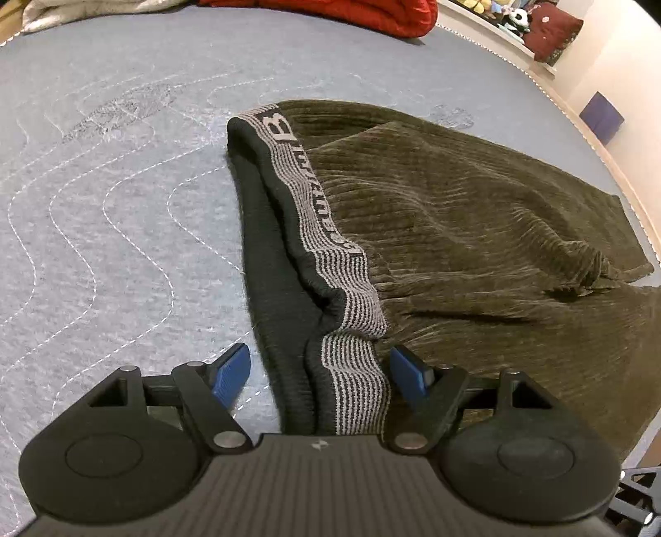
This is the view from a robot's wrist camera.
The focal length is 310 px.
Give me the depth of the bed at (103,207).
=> From where the picture was taken, the bed at (103,207) is about 181 millimetres away.
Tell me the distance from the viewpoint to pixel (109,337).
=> Looking through the camera, pixel (109,337) is about 144 millimetres away.
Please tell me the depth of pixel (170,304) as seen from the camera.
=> As far as I can tell, pixel (170,304) is 165 millimetres from the camera.
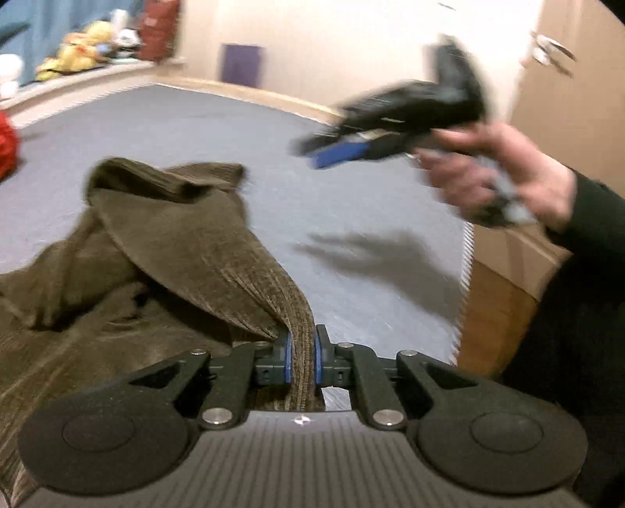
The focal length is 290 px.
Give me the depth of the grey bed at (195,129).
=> From where the picture was taken, the grey bed at (195,129) is about 696 millimetres away.
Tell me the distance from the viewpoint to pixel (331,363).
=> Looking through the camera, pixel (331,363) is about 103 millimetres away.
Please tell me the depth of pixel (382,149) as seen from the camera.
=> As far as I can tell, pixel (382,149) is 262 millimetres from the camera.
